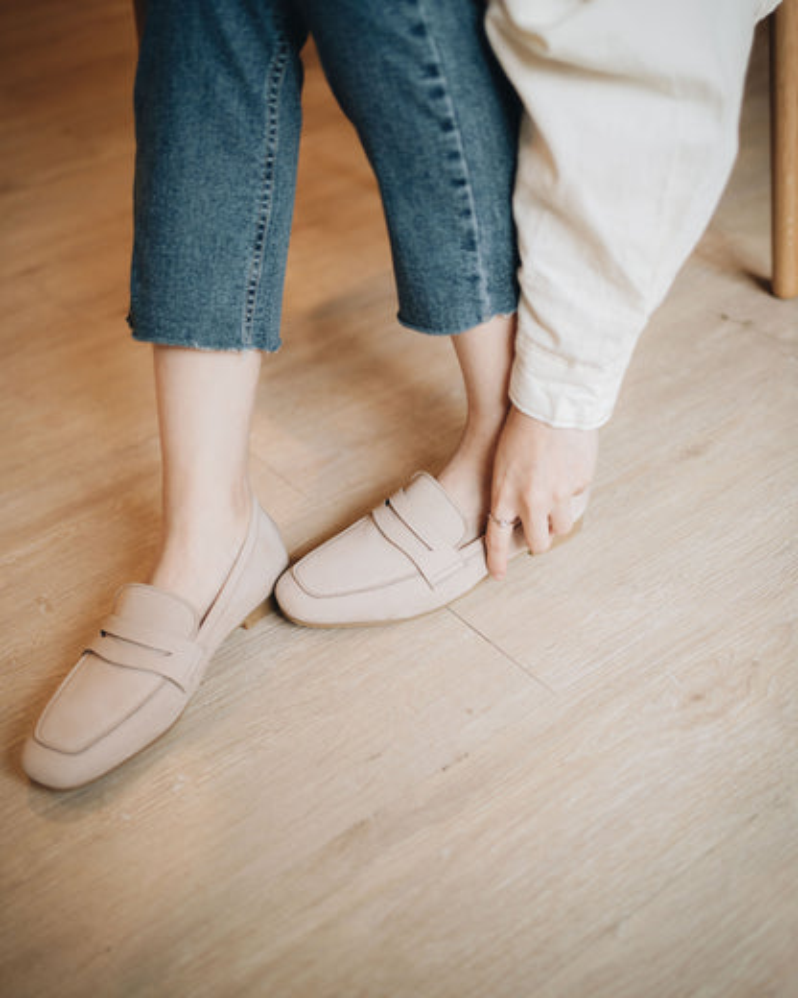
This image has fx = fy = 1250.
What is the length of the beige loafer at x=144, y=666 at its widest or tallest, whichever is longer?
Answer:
That's around 23.5 centimetres.
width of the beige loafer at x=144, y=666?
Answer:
Approximately 8.0 centimetres.
